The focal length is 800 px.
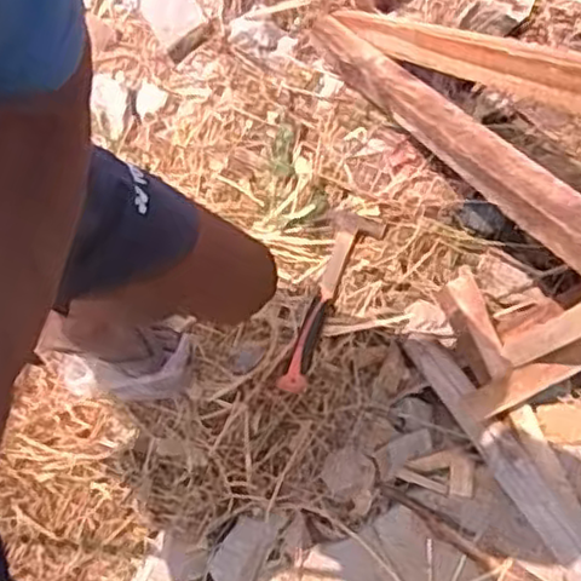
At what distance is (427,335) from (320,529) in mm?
356

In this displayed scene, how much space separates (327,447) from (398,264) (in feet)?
1.04

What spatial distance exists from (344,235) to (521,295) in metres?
0.31

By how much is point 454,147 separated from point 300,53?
0.52m

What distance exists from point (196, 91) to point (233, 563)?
81.1 centimetres

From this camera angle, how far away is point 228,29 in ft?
4.85

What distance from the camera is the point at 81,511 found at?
47.29 inches

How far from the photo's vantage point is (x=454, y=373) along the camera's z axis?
1253 millimetres

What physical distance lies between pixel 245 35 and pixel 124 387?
0.68 meters

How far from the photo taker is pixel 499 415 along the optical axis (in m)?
1.16

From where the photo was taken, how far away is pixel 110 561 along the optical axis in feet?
3.93

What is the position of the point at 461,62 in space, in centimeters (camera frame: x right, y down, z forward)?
(23.9, -31.7, 111.0)

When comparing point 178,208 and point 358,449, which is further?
point 358,449

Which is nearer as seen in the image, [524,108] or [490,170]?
[490,170]

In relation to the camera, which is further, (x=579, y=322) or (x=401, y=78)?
(x=401, y=78)

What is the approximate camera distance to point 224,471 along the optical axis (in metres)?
1.22

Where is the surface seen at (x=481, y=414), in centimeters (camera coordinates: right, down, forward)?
(27.1, 17.6, 112.8)

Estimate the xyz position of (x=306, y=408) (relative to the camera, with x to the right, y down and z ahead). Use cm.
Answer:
(2.6, 17.8, 121.3)

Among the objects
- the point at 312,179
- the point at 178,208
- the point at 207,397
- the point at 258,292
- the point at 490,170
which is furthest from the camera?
the point at 312,179

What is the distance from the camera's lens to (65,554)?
1.19 metres

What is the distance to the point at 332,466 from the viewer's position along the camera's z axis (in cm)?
124.0

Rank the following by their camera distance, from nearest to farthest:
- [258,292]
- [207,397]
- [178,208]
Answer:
[178,208] → [258,292] → [207,397]

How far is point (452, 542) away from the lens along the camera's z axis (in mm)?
1175
